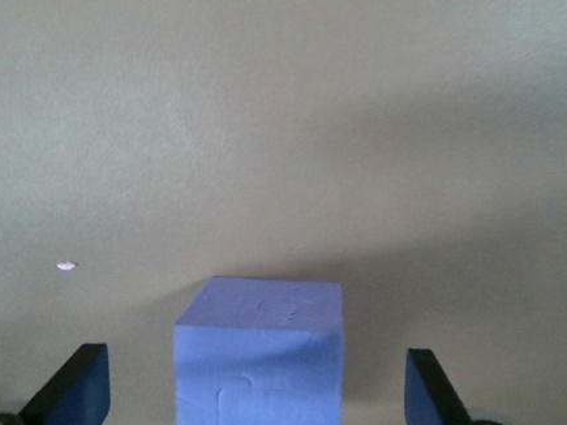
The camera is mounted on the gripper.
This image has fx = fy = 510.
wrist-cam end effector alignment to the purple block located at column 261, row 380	right by 0.1 cm / down by 0.5 cm
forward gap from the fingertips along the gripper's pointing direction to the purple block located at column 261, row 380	0.6 cm
